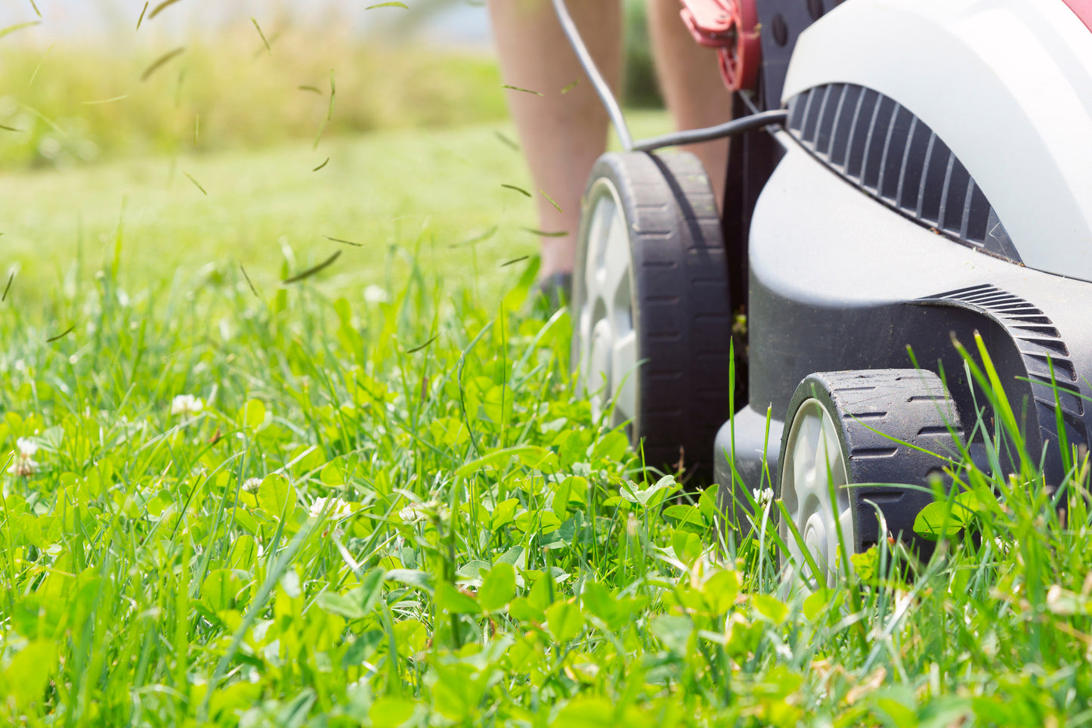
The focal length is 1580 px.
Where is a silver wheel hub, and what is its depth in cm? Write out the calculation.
Location: (607, 311)
Opposite edges: (603, 179), (611, 424)
Apparent size = √((611 - 603)² + (424 - 179)²) = 245 px
True size ≈ 14.3 cm
Depth = focal length × true size / apparent size = 1580 × 14.3 / 245 = 92.2 cm
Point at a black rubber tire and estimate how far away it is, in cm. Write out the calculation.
Location: (670, 303)
Opposite edges: (653, 154), (690, 471)
Apparent size = √((690 - 653)² + (471 - 154)²) = 319 px
True size ≈ 17.3 cm
Depth = focal length × true size / apparent size = 1580 × 17.3 / 319 = 85.7 cm
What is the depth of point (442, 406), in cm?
91.9
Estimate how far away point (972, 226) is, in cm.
70.6
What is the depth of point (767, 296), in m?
0.762
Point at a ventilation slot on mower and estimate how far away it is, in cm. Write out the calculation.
Location: (895, 162)
Opposite edges: (799, 94), (1018, 254)
Apparent size = √((1018 - 799)² + (254 - 94)²) = 271 px
True size ≈ 12.7 cm
Depth = focal length × true size / apparent size = 1580 × 12.7 / 271 = 74.0 cm
